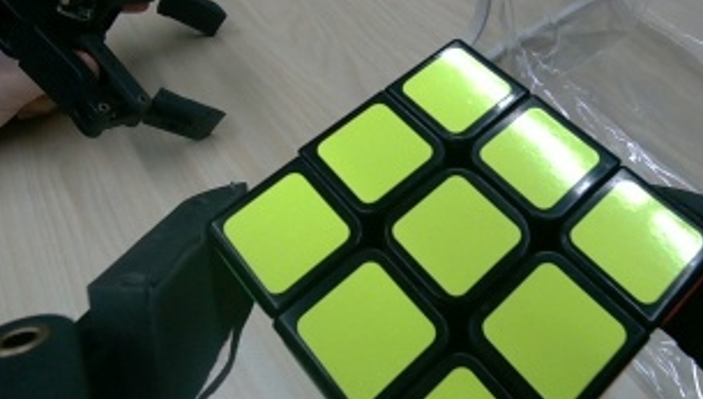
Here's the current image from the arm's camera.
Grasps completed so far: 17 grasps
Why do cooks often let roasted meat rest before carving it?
Resting helps the meat keep more of its juices when it is cut.

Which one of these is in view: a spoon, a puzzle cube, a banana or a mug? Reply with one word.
Cube

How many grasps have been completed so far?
So far, 17 grasps have been completed.

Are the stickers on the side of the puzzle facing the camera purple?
No, they're yellow-green.

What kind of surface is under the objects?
A light wood-grain surface.

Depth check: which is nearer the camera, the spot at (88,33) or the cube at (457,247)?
cube at (457,247)

